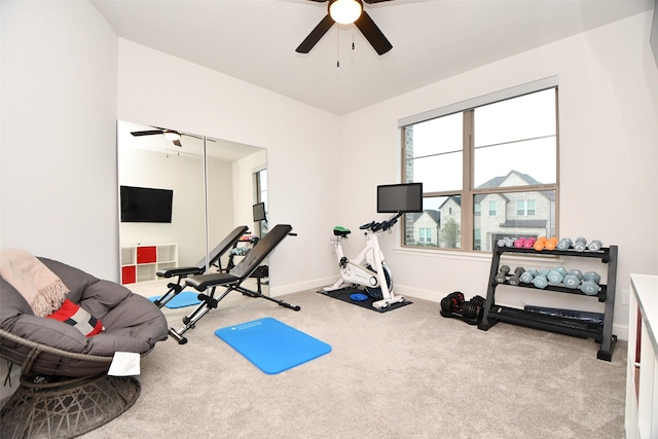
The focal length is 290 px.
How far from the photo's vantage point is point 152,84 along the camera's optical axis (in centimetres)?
302

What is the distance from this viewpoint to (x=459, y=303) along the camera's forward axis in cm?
316

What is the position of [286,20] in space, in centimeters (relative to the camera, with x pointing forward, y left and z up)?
(256, 37, 175)

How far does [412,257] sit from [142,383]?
3211 millimetres

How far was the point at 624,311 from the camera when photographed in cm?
253

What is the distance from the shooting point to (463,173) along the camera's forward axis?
11.7 ft

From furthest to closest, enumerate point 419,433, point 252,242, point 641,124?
point 252,242
point 641,124
point 419,433

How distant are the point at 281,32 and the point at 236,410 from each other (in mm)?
3022

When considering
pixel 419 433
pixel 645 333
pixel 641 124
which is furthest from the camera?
pixel 641 124

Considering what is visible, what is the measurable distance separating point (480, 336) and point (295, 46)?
3.31m

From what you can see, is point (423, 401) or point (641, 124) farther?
point (641, 124)

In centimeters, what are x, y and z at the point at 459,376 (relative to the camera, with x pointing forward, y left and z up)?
(195, -87, -105)

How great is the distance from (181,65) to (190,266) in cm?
220

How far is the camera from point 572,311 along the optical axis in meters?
2.73

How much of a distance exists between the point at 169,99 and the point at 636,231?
460cm

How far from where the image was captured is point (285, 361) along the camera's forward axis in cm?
212

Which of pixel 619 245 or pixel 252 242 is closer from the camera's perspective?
pixel 619 245

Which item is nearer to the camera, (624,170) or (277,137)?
(624,170)

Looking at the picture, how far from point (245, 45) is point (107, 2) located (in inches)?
43.8

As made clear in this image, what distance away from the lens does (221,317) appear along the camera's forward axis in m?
3.15

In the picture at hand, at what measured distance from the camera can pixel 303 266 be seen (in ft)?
14.4

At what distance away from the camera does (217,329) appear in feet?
9.14

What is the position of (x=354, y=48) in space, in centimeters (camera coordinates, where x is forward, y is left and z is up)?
(299, -26, 175)
